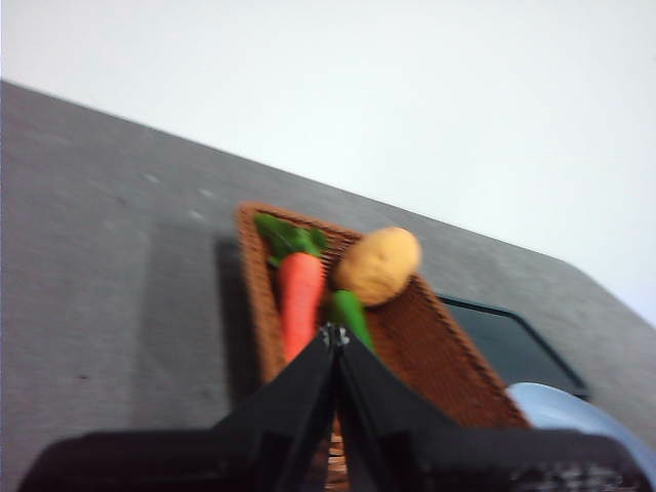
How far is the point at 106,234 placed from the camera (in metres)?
0.408

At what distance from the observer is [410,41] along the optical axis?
0.749m

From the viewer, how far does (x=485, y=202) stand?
974mm

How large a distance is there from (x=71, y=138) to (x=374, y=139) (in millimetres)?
473

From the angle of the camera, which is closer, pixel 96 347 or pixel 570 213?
pixel 96 347

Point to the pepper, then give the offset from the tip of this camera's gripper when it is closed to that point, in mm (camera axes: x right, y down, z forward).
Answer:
(351, 317), offset (13, 31, 247)

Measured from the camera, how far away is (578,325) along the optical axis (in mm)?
778

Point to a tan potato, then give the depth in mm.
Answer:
(379, 265), 436 mm

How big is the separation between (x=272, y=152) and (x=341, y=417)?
707 mm

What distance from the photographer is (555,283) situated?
3.096ft

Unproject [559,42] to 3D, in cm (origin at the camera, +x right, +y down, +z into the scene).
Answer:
(39.0, -35.7, 81.7)

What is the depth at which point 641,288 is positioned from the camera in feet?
4.019

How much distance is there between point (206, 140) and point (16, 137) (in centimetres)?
28.7

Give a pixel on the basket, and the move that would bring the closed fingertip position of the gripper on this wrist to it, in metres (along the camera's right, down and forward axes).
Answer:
(431, 359), offset (0.081, 0.069, 0.264)

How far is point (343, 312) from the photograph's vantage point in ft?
1.267

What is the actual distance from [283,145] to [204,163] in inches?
6.30

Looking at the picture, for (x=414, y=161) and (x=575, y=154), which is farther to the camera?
(x=575, y=154)

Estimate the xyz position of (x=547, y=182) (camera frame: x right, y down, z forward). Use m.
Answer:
(0.446, -0.134, 0.983)

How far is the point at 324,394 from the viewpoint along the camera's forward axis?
10.2 centimetres

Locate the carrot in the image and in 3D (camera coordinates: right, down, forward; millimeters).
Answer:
(300, 304), at (-27, 46, 362)

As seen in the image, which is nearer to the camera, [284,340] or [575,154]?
[284,340]
